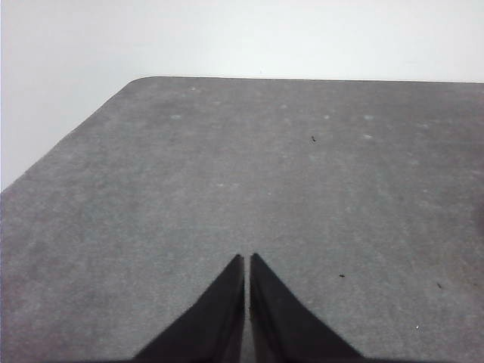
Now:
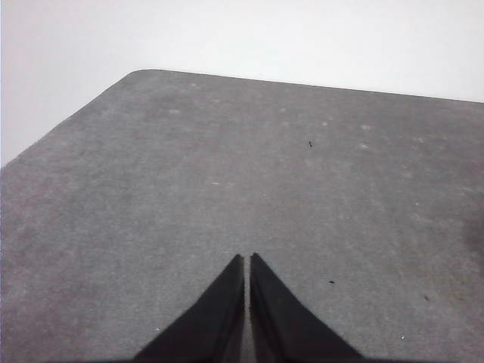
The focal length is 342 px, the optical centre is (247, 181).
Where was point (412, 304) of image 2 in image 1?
[425, 293]
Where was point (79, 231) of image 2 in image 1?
[88, 242]
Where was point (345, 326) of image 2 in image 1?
[357, 319]
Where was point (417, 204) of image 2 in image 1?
[425, 191]
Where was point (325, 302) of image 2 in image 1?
[336, 296]
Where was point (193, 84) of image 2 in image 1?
[193, 88]
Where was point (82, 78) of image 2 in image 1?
[83, 91]
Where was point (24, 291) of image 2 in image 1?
[38, 304]
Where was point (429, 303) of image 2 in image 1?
[443, 291]
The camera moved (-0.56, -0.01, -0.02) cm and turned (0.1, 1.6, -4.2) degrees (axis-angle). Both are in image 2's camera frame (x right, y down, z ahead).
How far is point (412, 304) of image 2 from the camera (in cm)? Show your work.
In image 1: (425, 293)
Lens distortion: small
Without the rotation = (425, 293) rotated by (-0.1, -1.6, 4.2) degrees = (405, 304)
Shift in x = 405 - 412 = -7 px, too small to triangulate
Estimated depth ≈ 26.0 cm
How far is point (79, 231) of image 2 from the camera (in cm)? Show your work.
In image 1: (88, 242)
Lens distortion: small
Without the rotation = (88, 242) rotated by (-0.1, -1.6, 4.2) degrees = (72, 231)
Shift in x = 72 - 79 = -7 px, too small to triangulate
Estimated depth ≈ 29.4 cm
